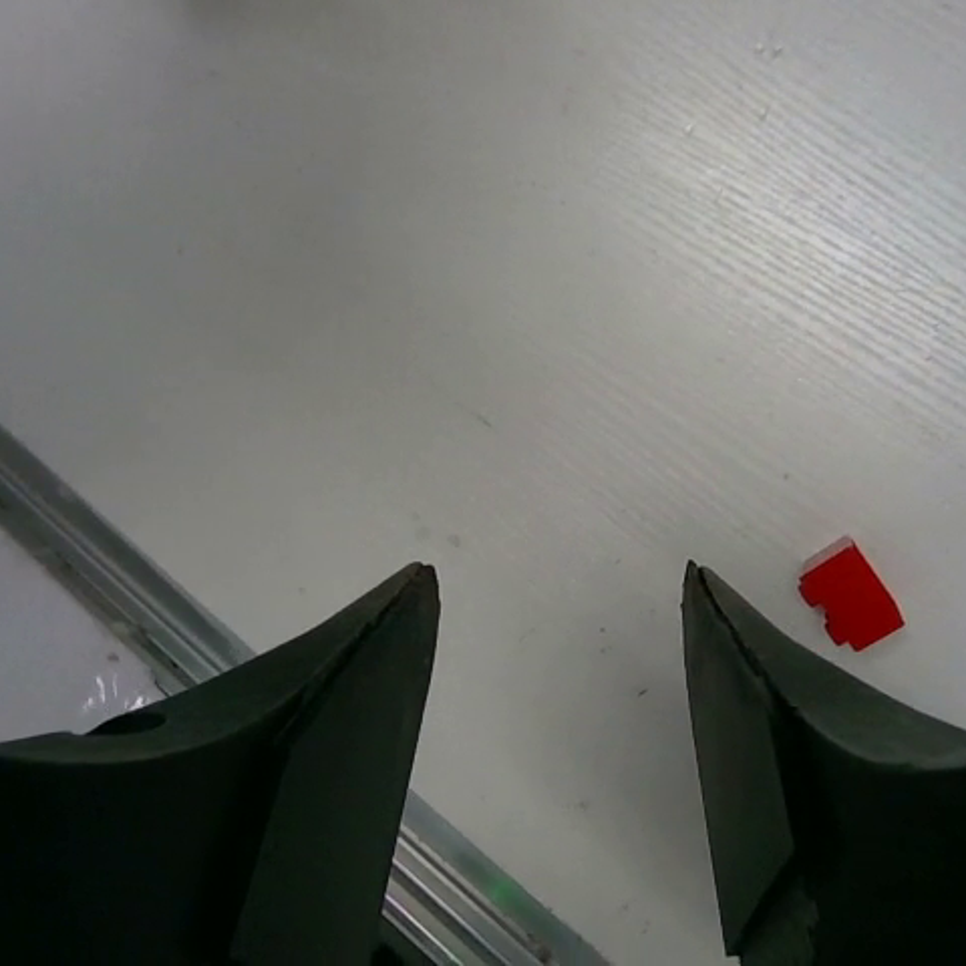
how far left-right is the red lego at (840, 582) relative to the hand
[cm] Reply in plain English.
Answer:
The sideways correction needed to align the end effector with the red lego at (840, 582) is 9.1 cm right.
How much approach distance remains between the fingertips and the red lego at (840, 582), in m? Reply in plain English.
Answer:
The forward distance from the fingertips along the approach axis to the red lego at (840, 582) is 0.066 m.
